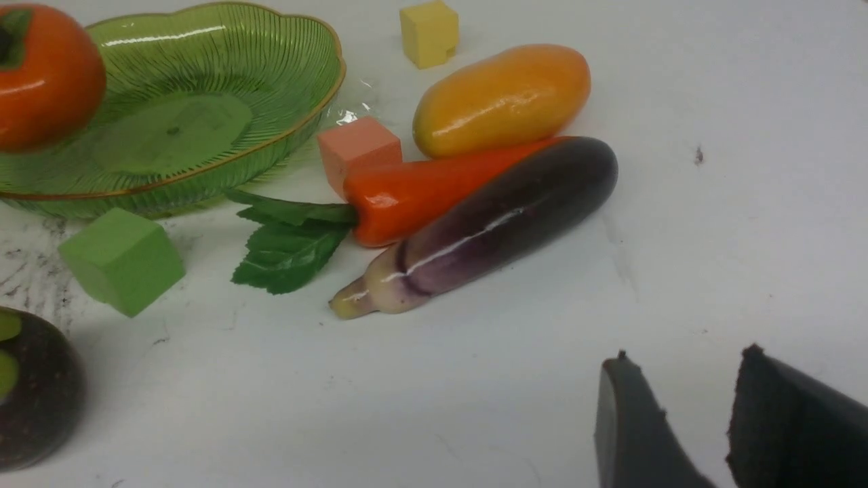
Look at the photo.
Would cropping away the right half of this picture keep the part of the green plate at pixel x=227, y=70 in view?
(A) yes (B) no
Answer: A
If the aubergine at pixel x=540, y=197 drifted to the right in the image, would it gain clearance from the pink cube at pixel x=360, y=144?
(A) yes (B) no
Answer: A
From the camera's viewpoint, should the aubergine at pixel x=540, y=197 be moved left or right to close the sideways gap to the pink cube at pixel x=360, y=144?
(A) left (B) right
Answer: A
